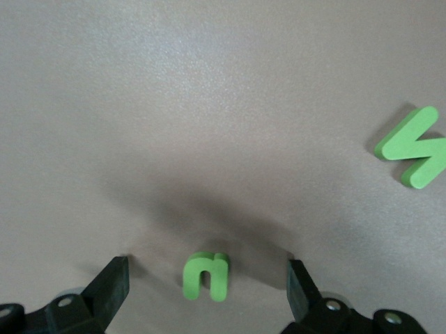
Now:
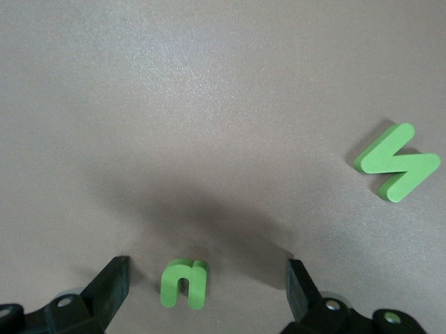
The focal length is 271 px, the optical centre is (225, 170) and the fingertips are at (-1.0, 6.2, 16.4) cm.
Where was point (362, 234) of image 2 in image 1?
[385, 223]
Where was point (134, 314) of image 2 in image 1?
[156, 308]
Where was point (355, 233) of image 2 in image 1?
[377, 221]
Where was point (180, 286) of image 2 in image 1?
[201, 279]
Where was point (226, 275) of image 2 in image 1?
[247, 267]
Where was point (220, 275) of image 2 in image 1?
[241, 268]
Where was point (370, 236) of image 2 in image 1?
[393, 224]
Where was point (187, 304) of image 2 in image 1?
[209, 296]
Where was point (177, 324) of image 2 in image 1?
[200, 316]
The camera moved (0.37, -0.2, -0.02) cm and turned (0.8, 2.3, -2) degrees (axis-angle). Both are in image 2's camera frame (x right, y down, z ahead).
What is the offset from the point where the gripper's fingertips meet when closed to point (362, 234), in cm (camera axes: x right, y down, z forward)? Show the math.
Same point in image 1: (385, 223)
Lens distortion: small
With the camera's turn undone = (385, 223) rotated by (-0.8, -2.3, 2) degrees = (369, 231)
Disparity in x = 369 - 362 = 7 px, too small to triangulate
Estimated depth ~ 14.4 cm
Right of the camera ~ 7.4 cm
Down from the camera ~ 3.5 cm
Offset = (right, down, depth) - fingertips = (7.4, 3.5, 14.4) - (-1.0, 6.2, 16.4) = (8.4, -2.7, -2.0) cm
Between the fingers? no
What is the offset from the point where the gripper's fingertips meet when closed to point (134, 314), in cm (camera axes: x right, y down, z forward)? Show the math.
Same point in image 1: (156, 308)
Lens distortion: small
With the camera's turn undone = (156, 308) rotated by (-0.8, -2.3, 2) degrees = (139, 312)
Disparity in x = 139 - 134 = 5 px, too small to triangulate
Estimated depth ~ 14.9 cm
Right of the camera ~ -5.0 cm
Down from the camera ~ 8.1 cm
Offset = (right, down, depth) - fingertips = (-5.0, 8.1, 14.9) - (-1.0, 6.2, 16.4) = (-4.0, 1.9, -1.5) cm
Between the fingers? maybe
